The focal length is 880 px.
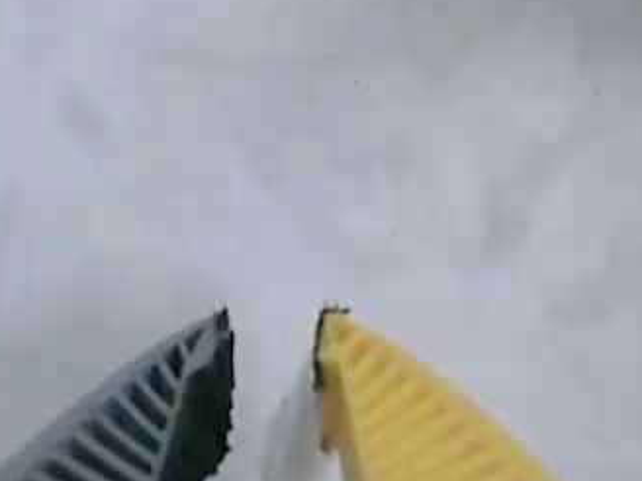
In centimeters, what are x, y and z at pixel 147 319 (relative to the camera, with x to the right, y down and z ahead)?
(-3.2, 1.5, 16.4)

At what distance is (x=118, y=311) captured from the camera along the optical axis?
16.5 cm

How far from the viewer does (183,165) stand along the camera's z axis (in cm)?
17.2

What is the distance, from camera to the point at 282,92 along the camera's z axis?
0.175 metres

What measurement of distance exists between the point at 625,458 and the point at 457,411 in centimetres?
5.3

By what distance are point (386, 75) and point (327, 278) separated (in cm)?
4.3

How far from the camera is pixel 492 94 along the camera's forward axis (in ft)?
0.565

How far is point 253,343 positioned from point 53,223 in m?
0.046

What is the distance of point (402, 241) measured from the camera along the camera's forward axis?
165 mm

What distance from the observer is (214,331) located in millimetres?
128

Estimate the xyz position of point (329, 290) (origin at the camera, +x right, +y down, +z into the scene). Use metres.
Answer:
(0.002, 0.009, 0.164)

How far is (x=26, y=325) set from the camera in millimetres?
166

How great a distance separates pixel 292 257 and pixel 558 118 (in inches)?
2.27

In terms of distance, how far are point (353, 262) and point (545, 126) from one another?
0.149ft

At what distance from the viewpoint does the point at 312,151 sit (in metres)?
0.171

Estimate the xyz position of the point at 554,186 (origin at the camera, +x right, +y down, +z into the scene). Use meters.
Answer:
(0.044, -0.010, 0.166)

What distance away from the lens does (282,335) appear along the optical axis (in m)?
0.162

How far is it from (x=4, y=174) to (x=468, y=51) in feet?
0.315
